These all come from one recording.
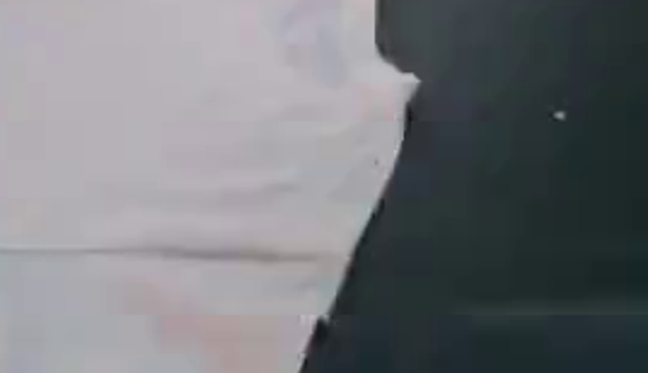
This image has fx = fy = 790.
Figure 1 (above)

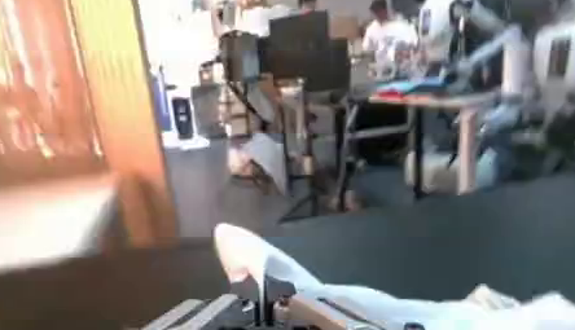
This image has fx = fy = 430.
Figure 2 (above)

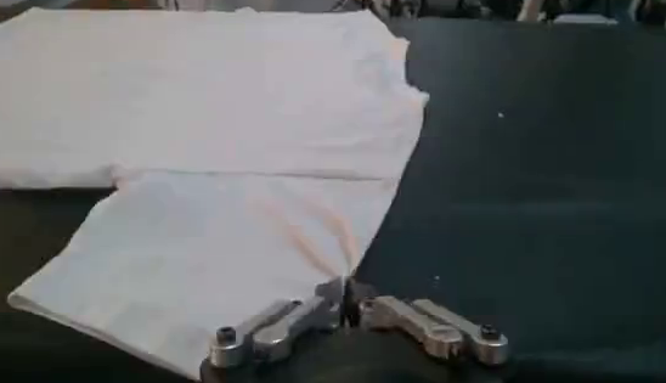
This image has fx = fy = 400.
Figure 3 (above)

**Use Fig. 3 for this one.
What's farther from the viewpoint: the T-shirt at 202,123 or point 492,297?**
The T-shirt at 202,123

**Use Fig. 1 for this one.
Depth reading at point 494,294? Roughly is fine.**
Approximately 0.31 m

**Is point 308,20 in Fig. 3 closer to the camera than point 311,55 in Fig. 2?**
Yes

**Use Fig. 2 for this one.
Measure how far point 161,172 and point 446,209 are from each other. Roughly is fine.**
Approximately 0.67 m

